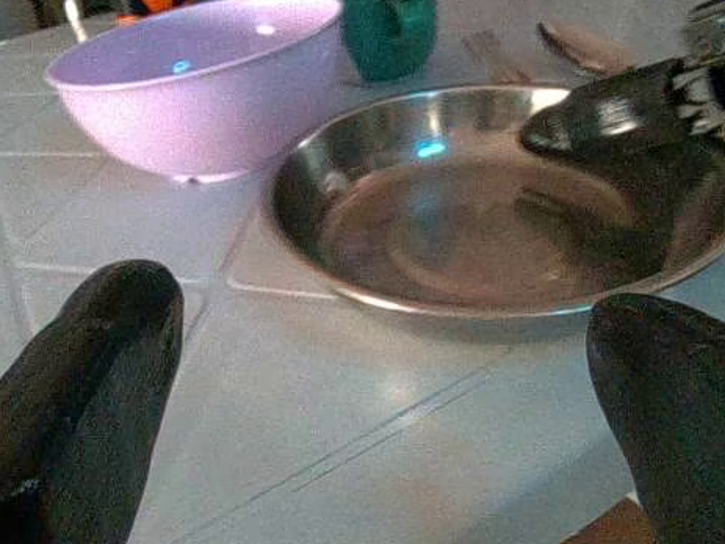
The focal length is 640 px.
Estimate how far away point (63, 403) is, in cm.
6.3
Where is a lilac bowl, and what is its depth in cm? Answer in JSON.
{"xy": [204, 90], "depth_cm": 25.5}
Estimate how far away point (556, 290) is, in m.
0.215
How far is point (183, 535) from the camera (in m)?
0.149
